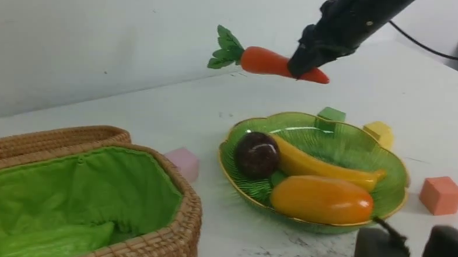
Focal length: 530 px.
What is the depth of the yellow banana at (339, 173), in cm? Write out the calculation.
Physical size ≈ 12.5 cm
Endpoints: (280, 154), (375, 185)
Apparent size = √((375 - 280)² + (185 - 154)²) = 100 px
Distance from the camera = focal length × physical size / apparent size = 530 × 12.5 / 100 = 66.2 cm
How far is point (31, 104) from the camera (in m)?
0.831
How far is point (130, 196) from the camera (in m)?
0.554
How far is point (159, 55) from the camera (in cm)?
90.5
